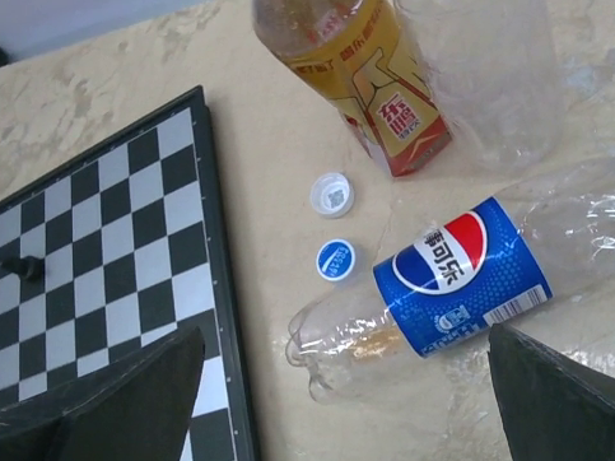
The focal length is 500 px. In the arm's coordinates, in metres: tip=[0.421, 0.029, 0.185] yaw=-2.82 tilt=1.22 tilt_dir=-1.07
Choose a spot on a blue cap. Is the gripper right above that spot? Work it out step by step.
Blue cap: at (335, 256)
Spot straight below the gripper: (469, 386)
Offset right in the image: about -0.078 m
Offset up in the image: about 0.086 m
Image right, in the arm's axes = (cos(yaw), sin(yaw)) = (cos(-2.82), sin(-2.82)) = (-0.949, -0.316)
Image up, in the arm's axes = (-sin(yaw), cos(yaw)) = (0.316, -0.949)
Move = offset right * image right + offset up * image up = -0.078 * (-0.949, -0.316) + 0.086 * (0.316, -0.949) = (0.101, -0.057) m
New position = tip + move = (0.421, 0.029) + (0.101, -0.057) = (0.522, -0.028) m
Distance to move = sqrt(0.101^2 + (-0.057)^2) = 0.116 m
Lined up (within 0.02 m)? 0.116 >= 0.02, so no
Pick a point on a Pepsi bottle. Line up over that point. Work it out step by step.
Pepsi bottle: at (557, 232)
Spot straight below the gripper: (469, 386)
Offset right in the image: about 0.059 m
Offset up in the image: about 0.069 m
Image right, in the arm's axes = (cos(yaw), sin(yaw)) = (cos(-2.82), sin(-2.82)) = (-0.949, -0.316)
Image up, in the arm's axes = (-sin(yaw), cos(yaw)) = (0.316, -0.949)
Move = offset right * image right + offset up * image up = 0.059 * (-0.949, -0.316) + 0.069 * (0.316, -0.949) = (-0.034, -0.084) m
New position = tip + move = (0.421, 0.029) + (-0.034, -0.084) = (0.387, -0.055) m
Distance to move = sqrt((-0.034)^2 + (-0.084)^2) = 0.091 m
Lined up before the move (within 0.02 m)? 0.091 >= 0.02, so no
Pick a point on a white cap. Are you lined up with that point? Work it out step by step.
White cap: at (330, 196)
Spot straight below the gripper: (469, 386)
Offset right in the image: about -0.085 m
Offset up in the image: about 0.134 m
Image right, in the arm's axes = (cos(yaw), sin(yaw)) = (cos(-2.82), sin(-2.82)) = (-0.949, -0.316)
Image up, in the arm's axes = (-sin(yaw), cos(yaw)) = (0.316, -0.949)
Move = offset right * image right + offset up * image up = -0.085 * (-0.949, -0.316) + 0.134 * (0.316, -0.949) = (0.123, -0.100) m
New position = tip + move = (0.421, 0.029) + (0.123, -0.100) = (0.544, -0.071) m
Distance to move = sqrt(0.123^2 + (-0.100)^2) = 0.159 m
Lined up (within 0.02 m)? 0.159 >= 0.02, so no
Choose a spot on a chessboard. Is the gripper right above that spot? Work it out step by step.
Chessboard: at (124, 226)
Spot straight below the gripper: (469, 386)
Offset right in the image: about -0.270 m
Offset up in the image: about 0.138 m
Image right, in the arm's axes = (cos(yaw), sin(yaw)) = (cos(-2.82), sin(-2.82)) = (-0.949, -0.316)
Image up, in the arm's axes = (-sin(yaw), cos(yaw)) = (0.316, -0.949)
Move = offset right * image right + offset up * image up = -0.270 * (-0.949, -0.316) + 0.138 * (0.316, -0.949) = (0.300, -0.046) m
New position = tip + move = (0.421, 0.029) + (0.300, -0.046) = (0.721, -0.017) m
Distance to move = sqrt(0.300^2 + (-0.046)^2) = 0.304 m
Lined up (within 0.02 m)? 0.304 >= 0.02, so no
